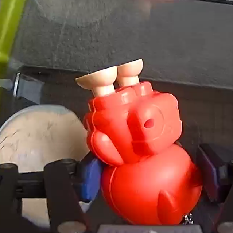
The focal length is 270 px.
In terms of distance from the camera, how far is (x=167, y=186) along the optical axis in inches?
4.23

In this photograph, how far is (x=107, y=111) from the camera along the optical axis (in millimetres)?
113

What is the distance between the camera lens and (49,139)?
0.208 m

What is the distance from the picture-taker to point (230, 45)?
213mm

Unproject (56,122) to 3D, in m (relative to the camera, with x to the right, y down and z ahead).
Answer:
(-0.048, 0.005, 0.212)

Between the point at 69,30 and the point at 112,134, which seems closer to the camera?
the point at 112,134

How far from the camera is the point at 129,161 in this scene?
11.1 centimetres

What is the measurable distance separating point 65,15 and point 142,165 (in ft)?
0.621

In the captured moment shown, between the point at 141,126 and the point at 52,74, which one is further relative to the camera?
the point at 52,74

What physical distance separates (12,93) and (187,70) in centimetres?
16.6

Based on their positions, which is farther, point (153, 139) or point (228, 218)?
point (153, 139)

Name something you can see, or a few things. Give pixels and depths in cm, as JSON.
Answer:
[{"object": "white round cup lid", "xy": [33, 135], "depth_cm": 21.0}, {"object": "shiny metal tray", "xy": [186, 30], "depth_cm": 22.2}]

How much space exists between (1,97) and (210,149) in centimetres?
21.2

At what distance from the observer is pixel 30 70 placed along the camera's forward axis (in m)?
0.253

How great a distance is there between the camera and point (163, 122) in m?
0.112

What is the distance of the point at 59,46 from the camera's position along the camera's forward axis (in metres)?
0.249

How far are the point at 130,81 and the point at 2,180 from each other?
69mm

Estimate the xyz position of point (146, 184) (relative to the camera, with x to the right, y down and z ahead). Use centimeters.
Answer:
(1.2, 2.8, 10.8)
